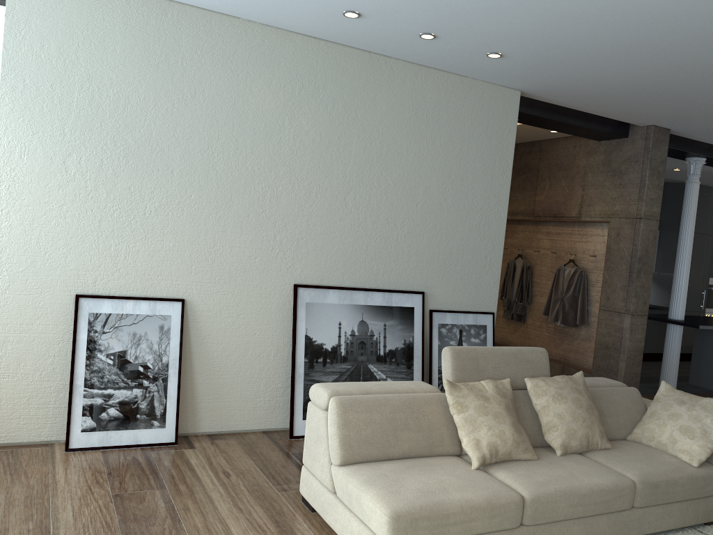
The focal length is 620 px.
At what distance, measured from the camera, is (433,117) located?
203 inches

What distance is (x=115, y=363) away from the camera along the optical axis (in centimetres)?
410

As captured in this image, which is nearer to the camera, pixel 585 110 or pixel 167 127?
pixel 167 127

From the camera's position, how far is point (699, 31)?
379cm

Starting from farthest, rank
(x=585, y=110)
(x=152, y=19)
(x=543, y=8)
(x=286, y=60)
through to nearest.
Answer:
1. (x=585, y=110)
2. (x=286, y=60)
3. (x=152, y=19)
4. (x=543, y=8)

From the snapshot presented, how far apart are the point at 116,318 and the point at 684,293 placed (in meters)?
6.48

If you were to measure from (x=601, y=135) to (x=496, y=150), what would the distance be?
6.08 feet

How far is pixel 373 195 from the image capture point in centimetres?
496

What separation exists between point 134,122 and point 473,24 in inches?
91.9

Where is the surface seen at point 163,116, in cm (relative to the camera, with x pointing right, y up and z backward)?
(-131, 102, -419)

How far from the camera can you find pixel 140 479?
3.62m

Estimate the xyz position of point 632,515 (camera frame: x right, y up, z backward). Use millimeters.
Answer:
(1504, -1352, -3363)

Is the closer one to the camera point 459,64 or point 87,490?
point 87,490

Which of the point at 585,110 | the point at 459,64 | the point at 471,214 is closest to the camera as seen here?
the point at 459,64

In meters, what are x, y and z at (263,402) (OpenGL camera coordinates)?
(-0.71, -1.03, -4.69)

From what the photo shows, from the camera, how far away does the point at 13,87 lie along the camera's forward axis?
3.78 m

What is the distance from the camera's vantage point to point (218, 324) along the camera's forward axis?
14.7ft

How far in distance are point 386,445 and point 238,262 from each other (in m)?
1.90

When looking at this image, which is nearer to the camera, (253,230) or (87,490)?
(87,490)

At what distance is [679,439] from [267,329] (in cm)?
285

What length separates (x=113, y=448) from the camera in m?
4.04

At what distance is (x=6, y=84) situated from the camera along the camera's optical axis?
3759mm

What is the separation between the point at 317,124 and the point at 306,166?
0.33 meters
